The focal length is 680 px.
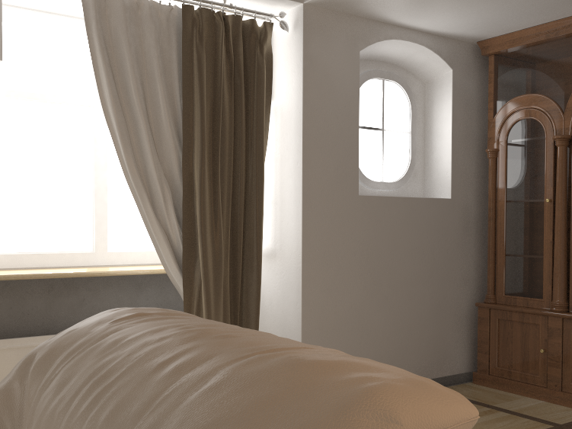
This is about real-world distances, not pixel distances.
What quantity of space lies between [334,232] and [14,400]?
2823 millimetres

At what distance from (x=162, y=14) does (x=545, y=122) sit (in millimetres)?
2358

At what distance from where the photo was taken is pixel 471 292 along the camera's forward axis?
4582 millimetres

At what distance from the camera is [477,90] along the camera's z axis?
15.2 feet

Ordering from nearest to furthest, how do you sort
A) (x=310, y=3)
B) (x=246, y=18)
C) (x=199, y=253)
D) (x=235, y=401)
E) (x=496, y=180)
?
(x=235, y=401), (x=199, y=253), (x=310, y=3), (x=246, y=18), (x=496, y=180)

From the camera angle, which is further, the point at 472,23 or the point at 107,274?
the point at 472,23

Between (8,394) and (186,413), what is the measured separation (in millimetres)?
583

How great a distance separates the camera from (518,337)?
4.23 meters

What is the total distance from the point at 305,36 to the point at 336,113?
46 centimetres

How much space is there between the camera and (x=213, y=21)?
3624 mm

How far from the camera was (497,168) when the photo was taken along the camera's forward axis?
443 cm

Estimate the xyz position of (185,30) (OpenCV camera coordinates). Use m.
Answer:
(-0.52, -0.95, 3.53)

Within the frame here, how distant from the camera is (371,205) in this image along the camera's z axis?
408cm

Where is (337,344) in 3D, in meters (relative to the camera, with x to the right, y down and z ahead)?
(0.30, 0.76, 3.93)

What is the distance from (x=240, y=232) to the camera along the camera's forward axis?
3.71 metres

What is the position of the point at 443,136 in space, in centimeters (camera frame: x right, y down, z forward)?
(106, -52, 454)

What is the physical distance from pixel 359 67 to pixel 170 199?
1.40 metres

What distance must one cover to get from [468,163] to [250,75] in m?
1.70

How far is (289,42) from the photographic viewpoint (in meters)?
3.93

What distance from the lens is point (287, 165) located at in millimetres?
3926

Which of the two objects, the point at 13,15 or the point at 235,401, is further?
the point at 13,15

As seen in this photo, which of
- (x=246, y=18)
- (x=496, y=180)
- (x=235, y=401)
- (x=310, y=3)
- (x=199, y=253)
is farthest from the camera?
(x=496, y=180)

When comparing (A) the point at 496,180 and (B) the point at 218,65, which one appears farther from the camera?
(A) the point at 496,180
